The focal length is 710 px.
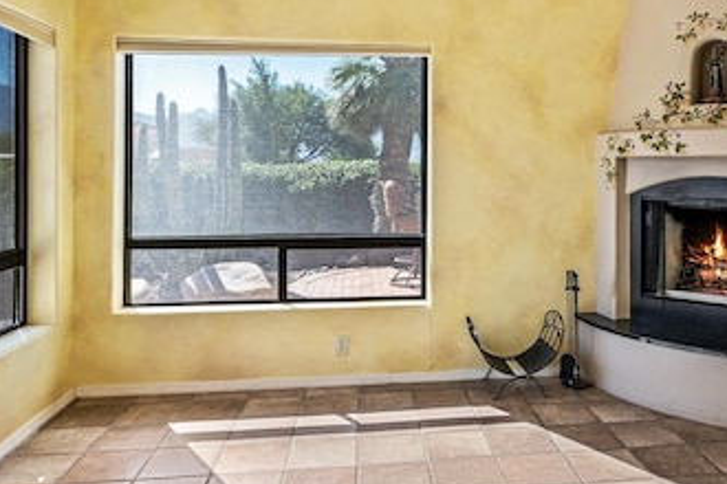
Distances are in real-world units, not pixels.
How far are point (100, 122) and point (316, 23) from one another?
1.37 meters

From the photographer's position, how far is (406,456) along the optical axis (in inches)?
138

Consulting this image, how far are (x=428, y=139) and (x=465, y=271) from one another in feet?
2.83

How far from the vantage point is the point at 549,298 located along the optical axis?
4.46m

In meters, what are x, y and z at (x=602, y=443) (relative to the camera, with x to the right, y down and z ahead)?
(1.19, 0.99, 3.49)

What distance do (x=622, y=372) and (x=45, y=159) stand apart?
3.43m

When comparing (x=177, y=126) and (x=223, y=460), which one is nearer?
(x=223, y=460)

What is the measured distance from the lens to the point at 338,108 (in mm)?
4410

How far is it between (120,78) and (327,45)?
1.21 m

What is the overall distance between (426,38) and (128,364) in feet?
8.63

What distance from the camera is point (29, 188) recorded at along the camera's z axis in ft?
13.6

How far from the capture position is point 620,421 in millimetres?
3747

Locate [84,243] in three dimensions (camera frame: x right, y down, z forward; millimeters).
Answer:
(-1588, -22, 4451)

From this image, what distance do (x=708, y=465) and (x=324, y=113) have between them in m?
2.86

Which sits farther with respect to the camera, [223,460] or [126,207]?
[126,207]

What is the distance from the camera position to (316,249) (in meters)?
4.51

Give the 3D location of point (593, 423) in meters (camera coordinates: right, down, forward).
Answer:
(1.23, 0.96, 3.74)

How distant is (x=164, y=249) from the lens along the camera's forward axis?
4.53m

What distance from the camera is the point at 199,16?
4.22 meters

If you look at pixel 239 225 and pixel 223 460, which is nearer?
pixel 223 460

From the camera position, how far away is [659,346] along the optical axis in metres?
3.78
